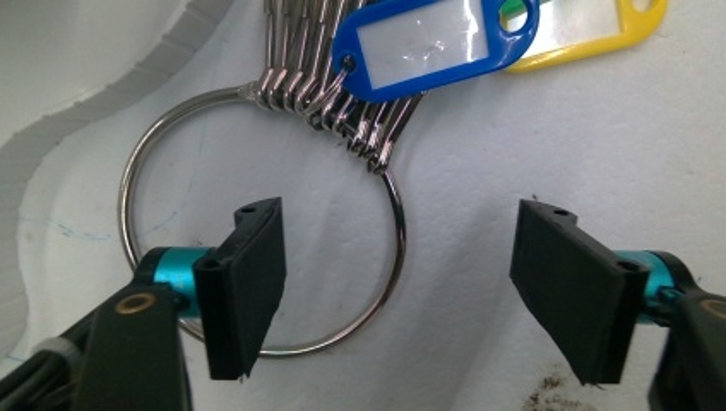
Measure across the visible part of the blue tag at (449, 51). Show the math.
Physical size ≈ 4.4 cm
Edge pixels: (333, 51), (524, 51)
Apparent size = 524 − 333 = 191 px
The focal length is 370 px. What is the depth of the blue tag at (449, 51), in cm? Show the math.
Depth = focal length × physical size ÷ apparent size = 370 × 4.4 ÷ 191 = 8.5 cm
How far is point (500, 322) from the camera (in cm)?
11.7
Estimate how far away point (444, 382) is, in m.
0.122
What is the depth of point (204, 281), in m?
0.062
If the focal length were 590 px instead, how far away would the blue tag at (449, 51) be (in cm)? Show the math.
Depth = focal length × physical size ÷ apparent size = 590 × 4.4 ÷ 191 = 13.6 cm
